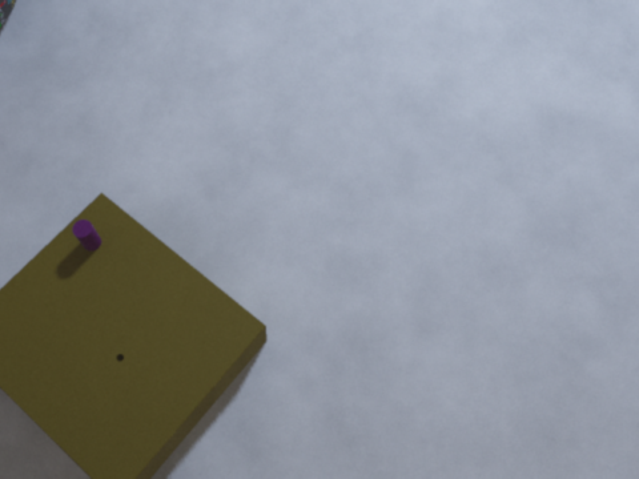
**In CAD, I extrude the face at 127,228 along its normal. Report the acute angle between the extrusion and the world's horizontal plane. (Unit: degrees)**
90

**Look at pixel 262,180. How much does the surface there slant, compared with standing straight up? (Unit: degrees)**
90

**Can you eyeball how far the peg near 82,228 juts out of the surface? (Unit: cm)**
2.2

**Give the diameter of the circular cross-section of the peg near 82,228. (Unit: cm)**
1.2

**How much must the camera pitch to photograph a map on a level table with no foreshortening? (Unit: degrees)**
24

